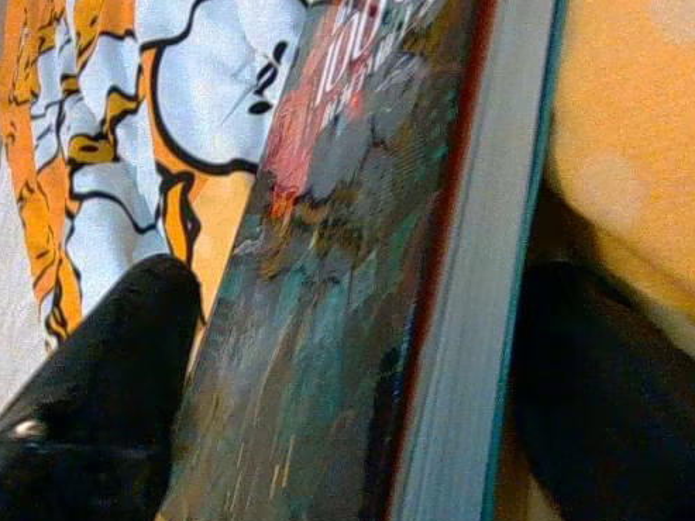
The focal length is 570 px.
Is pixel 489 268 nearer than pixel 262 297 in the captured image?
Yes

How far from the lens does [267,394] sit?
0.117m

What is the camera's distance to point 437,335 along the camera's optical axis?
0.236 feet

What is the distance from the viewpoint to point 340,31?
15.0 cm

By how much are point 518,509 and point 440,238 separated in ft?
0.156

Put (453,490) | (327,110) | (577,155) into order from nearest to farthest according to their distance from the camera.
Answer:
(453,490)
(577,155)
(327,110)

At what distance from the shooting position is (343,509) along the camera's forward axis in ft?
0.232

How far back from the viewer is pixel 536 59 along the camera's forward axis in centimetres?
8.5

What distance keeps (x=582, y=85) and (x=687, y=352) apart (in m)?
0.042

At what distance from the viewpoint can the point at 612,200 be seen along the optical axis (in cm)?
8.6

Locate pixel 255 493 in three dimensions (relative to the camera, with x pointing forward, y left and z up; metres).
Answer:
(0.105, 0.017, -0.043)

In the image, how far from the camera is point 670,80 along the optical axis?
0.077 m

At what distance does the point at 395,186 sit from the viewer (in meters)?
0.087

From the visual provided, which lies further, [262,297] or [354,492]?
[262,297]

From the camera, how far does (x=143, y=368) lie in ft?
0.240

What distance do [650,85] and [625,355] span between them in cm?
3.7

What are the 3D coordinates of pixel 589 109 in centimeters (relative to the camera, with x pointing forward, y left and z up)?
(8.6, -3.6, 2.3)

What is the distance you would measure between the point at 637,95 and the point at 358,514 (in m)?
0.067

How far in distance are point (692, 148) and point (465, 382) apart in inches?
1.68

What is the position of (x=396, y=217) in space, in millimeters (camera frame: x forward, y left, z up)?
(83, -7, 6)

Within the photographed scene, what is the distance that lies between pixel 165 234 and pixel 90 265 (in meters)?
0.059

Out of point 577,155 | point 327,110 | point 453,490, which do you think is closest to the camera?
point 453,490

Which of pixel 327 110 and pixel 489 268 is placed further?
pixel 327 110
